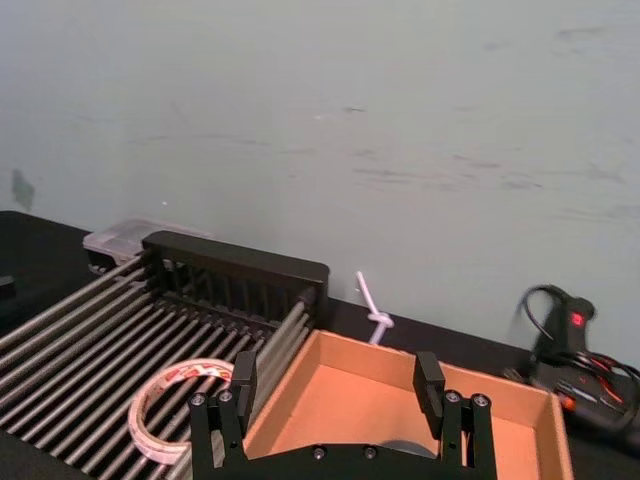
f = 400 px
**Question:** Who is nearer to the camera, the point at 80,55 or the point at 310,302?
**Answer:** point at 310,302

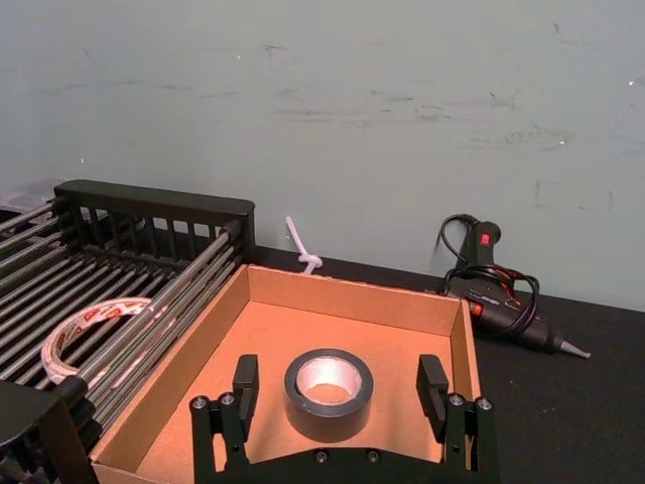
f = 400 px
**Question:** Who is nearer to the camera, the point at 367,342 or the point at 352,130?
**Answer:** point at 367,342

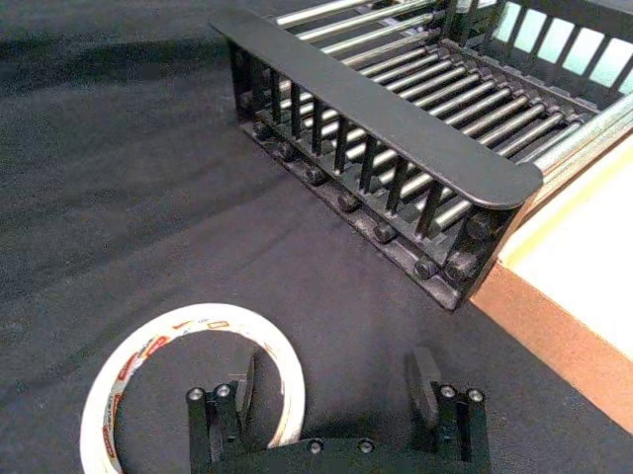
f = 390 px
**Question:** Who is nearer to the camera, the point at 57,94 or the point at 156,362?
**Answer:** point at 156,362

